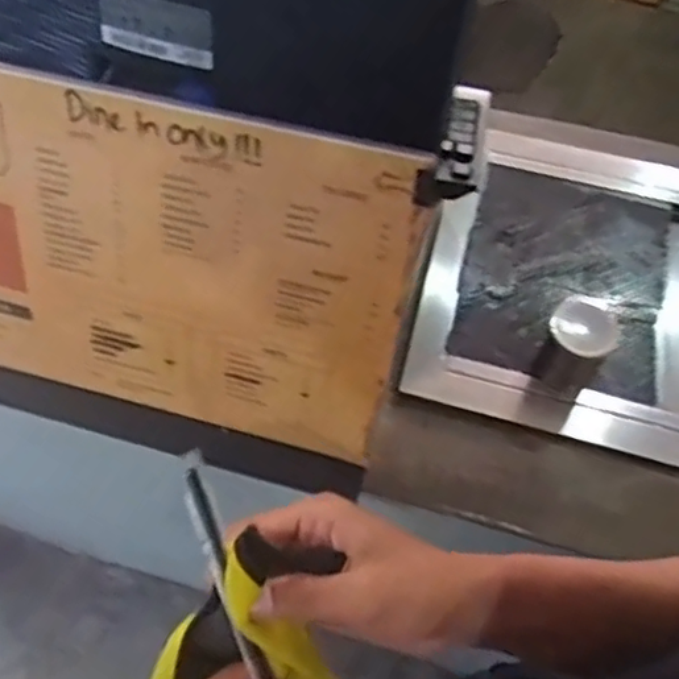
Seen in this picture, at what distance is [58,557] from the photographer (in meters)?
1.605

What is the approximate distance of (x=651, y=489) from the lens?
79.4 centimetres

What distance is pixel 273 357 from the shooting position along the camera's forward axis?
622 millimetres

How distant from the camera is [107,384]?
0.689 m

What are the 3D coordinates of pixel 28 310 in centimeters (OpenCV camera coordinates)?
(-27.5, -2.6, 65.5)

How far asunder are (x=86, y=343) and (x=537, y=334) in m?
0.496

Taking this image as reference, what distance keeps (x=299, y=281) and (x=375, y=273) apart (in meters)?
0.059

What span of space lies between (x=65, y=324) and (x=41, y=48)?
0.764 ft

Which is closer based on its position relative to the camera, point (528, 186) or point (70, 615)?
point (528, 186)

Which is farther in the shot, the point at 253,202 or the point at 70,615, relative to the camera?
the point at 70,615

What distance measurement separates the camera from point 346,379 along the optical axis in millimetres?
620

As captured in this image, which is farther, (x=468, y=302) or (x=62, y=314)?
(x=468, y=302)

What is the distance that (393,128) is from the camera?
56.6cm

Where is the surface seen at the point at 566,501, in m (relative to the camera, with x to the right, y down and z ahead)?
(0.232, 0.166, 0.792)

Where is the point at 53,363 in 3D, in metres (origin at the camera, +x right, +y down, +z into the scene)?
(-0.265, 0.022, 0.688)

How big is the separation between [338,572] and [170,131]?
314 millimetres

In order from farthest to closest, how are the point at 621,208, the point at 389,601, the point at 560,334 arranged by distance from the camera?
the point at 621,208, the point at 560,334, the point at 389,601

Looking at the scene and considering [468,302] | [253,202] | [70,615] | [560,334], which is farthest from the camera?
[70,615]

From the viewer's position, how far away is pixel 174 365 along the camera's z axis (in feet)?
2.155

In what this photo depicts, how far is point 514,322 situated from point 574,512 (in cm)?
21.9

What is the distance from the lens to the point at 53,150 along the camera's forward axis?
0.549 metres

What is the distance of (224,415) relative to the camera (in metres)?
0.679

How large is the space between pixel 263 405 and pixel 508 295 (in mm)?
374
